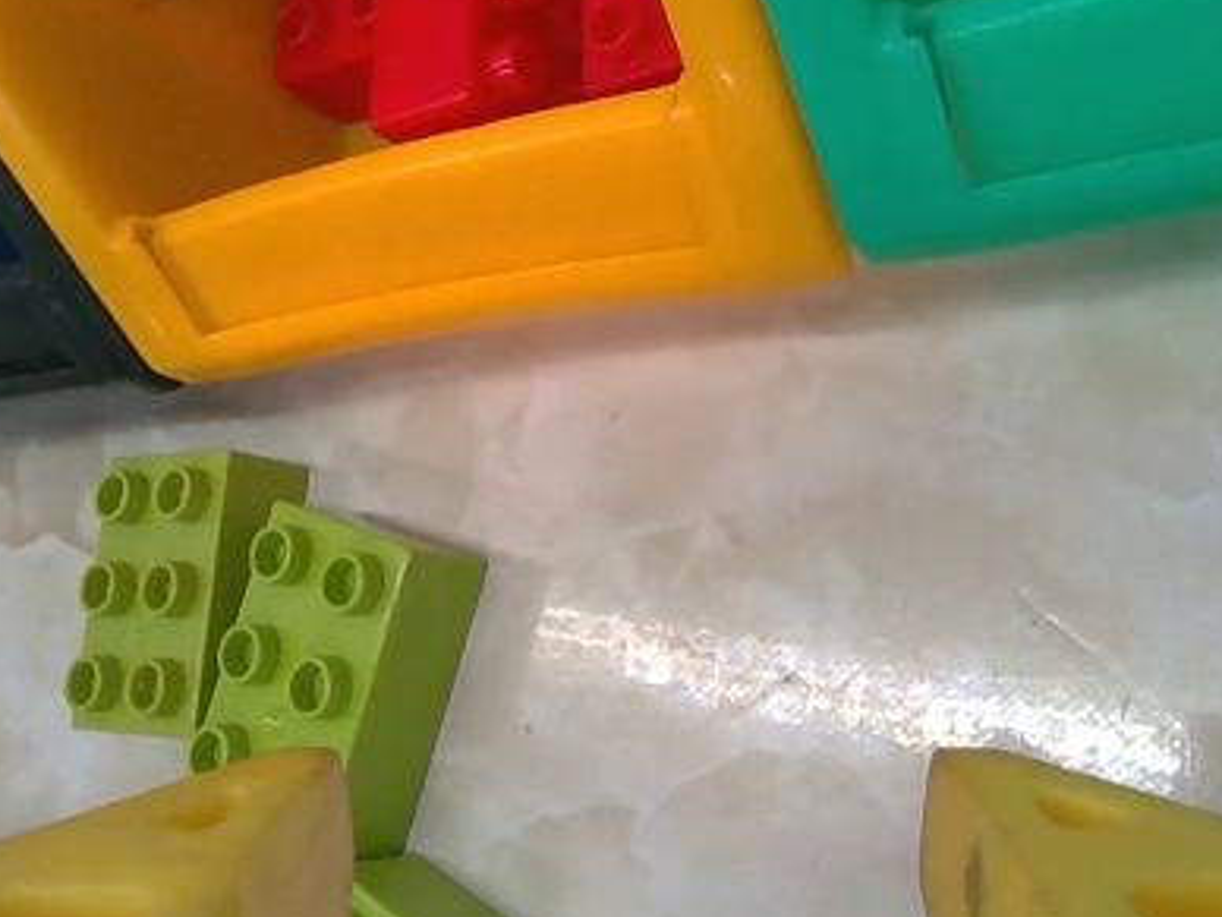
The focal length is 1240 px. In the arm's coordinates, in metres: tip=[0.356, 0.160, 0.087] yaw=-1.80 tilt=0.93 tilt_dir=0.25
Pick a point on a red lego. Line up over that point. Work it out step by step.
Red lego: at (625, 33)
Spot straight below the gripper: (955, 797)
Offset right in the image ≈ -0.030 m
Offset up in the image ≈ 0.105 m
Image right, in the arm's axes = (cos(yaw), sin(yaw)) = (cos(-1.80), sin(-1.80)) = (-0.227, -0.974)
Image up, in the arm's axes = (-sin(yaw), cos(yaw)) = (0.974, -0.227)
Move = offset right * image right + offset up * image up = -0.030 * (-0.227, -0.974) + 0.105 * (0.974, -0.227) = (0.109, 0.005) m
Goal = tip + move = (0.356, 0.160) + (0.109, 0.005) = (0.465, 0.165) m
Length of the move = sqrt(0.109^2 + 0.005^2) = 0.109 m
Already lined up (within 0.02 m)? 0.109 >= 0.02, so no
